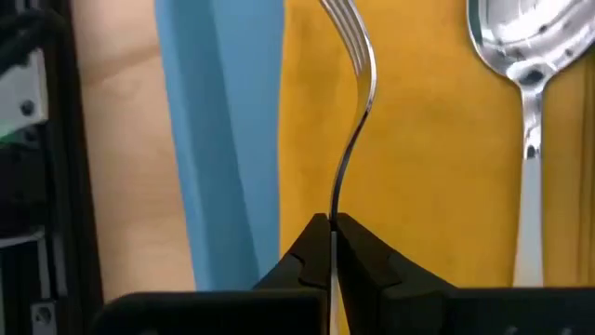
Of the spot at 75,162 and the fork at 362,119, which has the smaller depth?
the fork at 362,119
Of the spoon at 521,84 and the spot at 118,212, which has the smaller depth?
the spoon at 521,84
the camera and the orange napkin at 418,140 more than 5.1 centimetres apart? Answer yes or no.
yes
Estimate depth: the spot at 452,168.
0.116 metres
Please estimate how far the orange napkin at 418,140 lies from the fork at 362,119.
0.027 metres
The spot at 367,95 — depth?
0.108 metres
